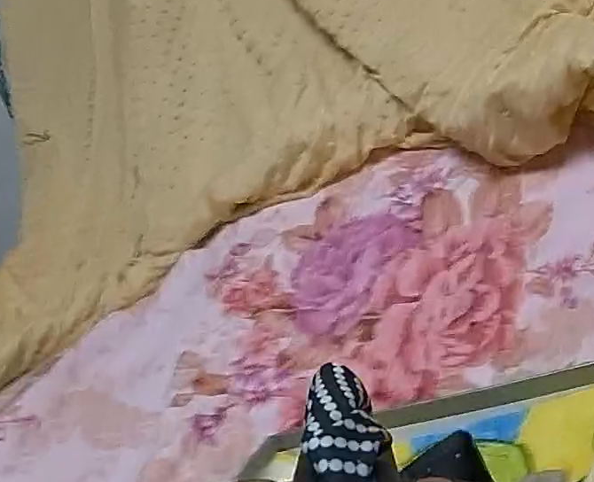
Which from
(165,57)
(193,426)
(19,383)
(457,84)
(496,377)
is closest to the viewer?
(496,377)

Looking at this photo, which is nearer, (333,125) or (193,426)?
(193,426)

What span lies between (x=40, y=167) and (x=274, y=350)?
0.696 m

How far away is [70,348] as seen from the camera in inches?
27.69

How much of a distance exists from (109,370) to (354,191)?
1.036 ft

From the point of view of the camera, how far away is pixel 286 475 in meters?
0.472

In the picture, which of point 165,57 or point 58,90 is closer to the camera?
point 165,57

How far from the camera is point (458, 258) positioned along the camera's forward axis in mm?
570

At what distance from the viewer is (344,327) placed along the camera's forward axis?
0.585 m

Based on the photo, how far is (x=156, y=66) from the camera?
85.8 centimetres

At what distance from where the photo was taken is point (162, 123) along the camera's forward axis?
2.743 ft

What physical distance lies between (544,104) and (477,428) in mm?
283

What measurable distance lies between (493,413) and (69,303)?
1.852 feet

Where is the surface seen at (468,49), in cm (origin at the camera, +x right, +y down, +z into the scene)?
(17.6, -20.3, 65.2)

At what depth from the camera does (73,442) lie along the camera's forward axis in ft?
1.854

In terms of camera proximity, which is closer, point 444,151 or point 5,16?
point 444,151

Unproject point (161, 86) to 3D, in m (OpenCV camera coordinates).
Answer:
(-0.181, -0.207, 0.850)

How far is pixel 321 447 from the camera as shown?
107mm

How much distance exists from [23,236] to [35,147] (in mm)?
168

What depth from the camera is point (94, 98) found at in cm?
102.8

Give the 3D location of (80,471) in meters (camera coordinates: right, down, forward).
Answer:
(-0.194, 0.199, 0.531)

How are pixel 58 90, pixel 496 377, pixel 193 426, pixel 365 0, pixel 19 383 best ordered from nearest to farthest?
pixel 496 377
pixel 193 426
pixel 19 383
pixel 365 0
pixel 58 90

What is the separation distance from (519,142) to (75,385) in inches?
19.58
